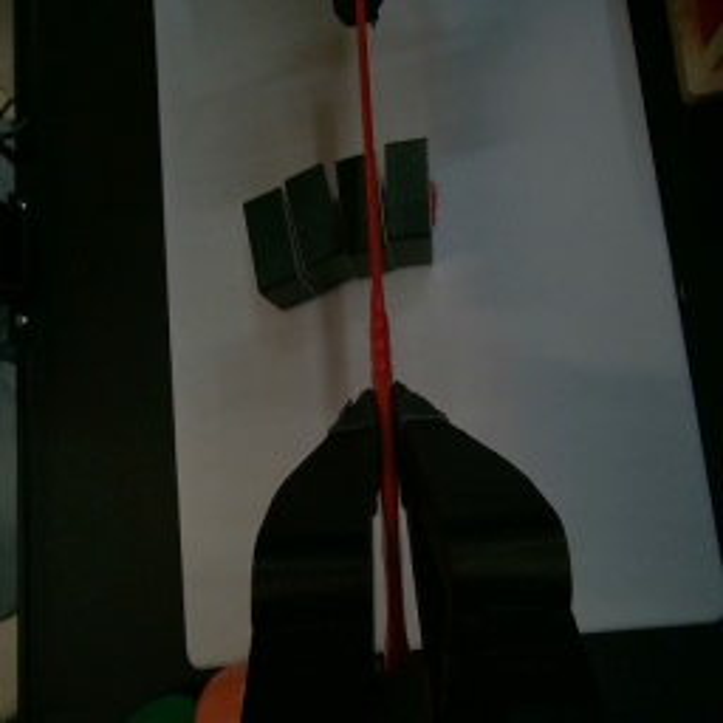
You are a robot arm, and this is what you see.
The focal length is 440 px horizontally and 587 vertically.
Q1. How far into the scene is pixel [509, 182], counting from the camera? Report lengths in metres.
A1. 0.237

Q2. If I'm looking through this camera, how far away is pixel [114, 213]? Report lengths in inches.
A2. 11.1

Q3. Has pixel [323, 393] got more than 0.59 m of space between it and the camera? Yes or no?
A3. No.

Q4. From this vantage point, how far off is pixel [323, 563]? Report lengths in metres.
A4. 0.071

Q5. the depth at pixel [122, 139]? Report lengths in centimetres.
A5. 28.5

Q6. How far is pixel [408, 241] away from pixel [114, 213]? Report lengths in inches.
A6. 7.8

